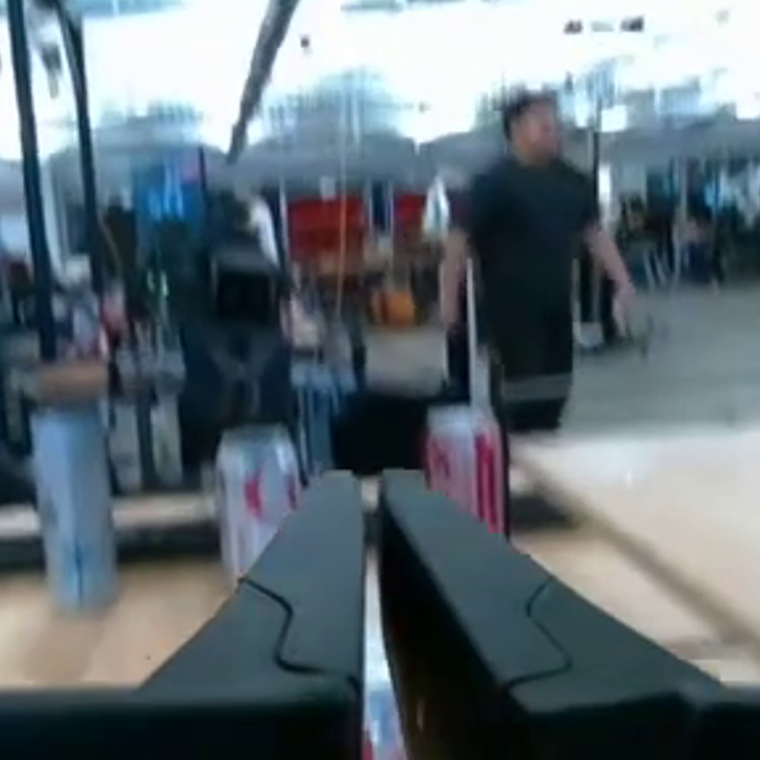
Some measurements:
To find the silver Diet Coke can at pixel (257, 471) in the image after spotting the grey can at pixel (69, 431), should I look left or right?
Right.
If the arm slides the silver Diet Coke can at pixel (257, 471) to the left in the image, does that move it toward or away from the grey can at pixel (69, 431)?
Toward.
